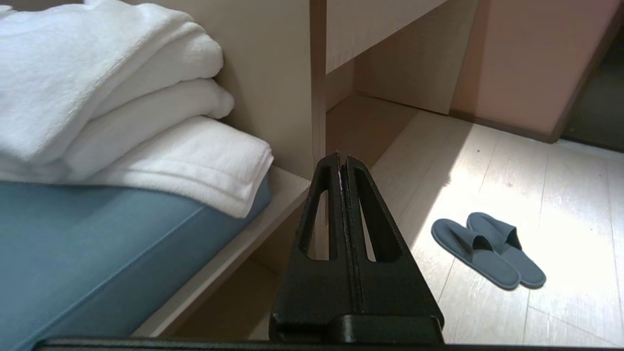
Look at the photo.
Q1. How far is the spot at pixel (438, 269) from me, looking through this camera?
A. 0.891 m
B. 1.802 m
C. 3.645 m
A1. A

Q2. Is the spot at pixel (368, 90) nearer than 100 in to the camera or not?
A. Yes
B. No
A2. A

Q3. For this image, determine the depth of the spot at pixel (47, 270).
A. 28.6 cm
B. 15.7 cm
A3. A

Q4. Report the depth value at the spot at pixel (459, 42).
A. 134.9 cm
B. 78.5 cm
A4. A

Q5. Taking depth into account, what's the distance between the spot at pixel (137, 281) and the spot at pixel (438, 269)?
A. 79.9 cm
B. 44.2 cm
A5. A

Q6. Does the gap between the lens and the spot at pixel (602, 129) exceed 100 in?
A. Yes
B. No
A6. B

